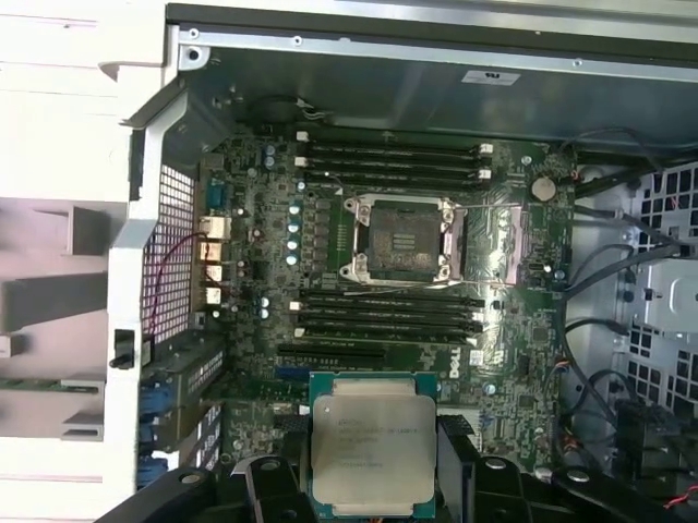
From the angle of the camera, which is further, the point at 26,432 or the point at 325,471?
the point at 26,432

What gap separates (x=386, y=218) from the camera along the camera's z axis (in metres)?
0.361

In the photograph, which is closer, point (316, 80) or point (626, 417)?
point (316, 80)

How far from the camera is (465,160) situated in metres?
0.362

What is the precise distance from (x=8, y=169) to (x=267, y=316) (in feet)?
0.854

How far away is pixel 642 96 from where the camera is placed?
0.248 metres

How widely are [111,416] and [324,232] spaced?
204mm

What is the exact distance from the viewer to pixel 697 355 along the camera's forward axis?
0.308m

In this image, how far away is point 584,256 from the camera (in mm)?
384

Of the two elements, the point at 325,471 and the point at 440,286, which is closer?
the point at 325,471

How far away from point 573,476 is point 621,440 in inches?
11.19

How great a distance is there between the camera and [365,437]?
0.145 meters

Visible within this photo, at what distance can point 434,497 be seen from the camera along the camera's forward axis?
14.7cm

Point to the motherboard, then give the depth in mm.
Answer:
(513, 361), 370 mm

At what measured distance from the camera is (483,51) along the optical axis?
0.212 m

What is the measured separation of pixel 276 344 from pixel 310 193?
0.429 feet

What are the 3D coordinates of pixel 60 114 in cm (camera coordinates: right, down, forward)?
(-25.0, -13.2, 36.9)

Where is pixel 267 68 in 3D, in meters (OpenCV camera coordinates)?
(-0.046, -0.112, 0.242)
